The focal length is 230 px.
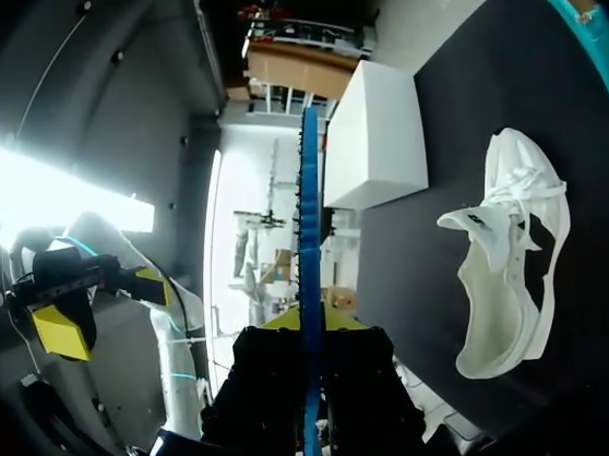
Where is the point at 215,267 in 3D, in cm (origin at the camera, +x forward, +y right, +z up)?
(434.8, -178.3, -79.7)

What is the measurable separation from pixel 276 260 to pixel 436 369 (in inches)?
160.28

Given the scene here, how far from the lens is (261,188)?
4.560 m

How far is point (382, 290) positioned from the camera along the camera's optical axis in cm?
60.3

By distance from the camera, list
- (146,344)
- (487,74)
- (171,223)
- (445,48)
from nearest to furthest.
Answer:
(487,74) → (445,48) → (146,344) → (171,223)

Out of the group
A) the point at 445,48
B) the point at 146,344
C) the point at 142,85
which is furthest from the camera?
the point at 146,344

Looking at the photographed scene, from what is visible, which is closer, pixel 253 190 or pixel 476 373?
pixel 476 373

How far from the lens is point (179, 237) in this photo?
4332 mm

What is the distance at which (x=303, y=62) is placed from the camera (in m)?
2.588

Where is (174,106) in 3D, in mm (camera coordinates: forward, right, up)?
(3308, -2414, 2196)

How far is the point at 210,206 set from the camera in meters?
4.402

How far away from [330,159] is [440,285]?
51.0 centimetres

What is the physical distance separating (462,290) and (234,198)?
460.6 centimetres

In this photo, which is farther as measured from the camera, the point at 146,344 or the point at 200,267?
the point at 200,267

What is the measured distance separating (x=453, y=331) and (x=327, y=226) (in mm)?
1358

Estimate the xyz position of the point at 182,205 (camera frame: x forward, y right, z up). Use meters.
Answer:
(4.353, -2.551, 0.456)

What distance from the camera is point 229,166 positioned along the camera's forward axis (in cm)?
460.3

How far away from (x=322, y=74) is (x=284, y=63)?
1.893ft

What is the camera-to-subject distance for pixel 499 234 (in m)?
0.141

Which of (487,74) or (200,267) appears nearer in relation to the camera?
(487,74)

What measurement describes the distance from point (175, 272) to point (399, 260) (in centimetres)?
474.1

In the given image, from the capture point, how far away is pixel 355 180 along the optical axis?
1.538 feet

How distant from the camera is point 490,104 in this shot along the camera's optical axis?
9.08 inches
